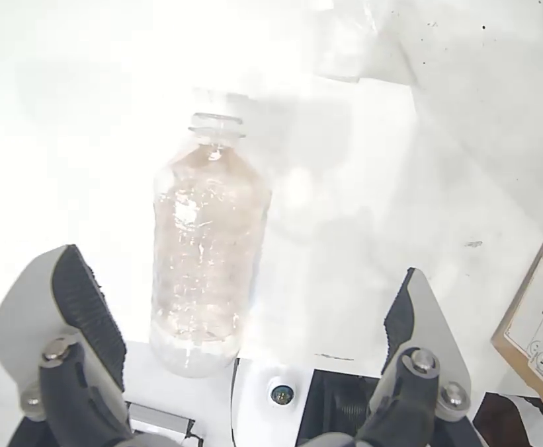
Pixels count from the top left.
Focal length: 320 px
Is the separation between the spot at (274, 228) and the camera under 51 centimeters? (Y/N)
Y
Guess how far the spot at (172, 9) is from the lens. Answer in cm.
18.2
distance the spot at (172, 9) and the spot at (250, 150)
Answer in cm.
9.0
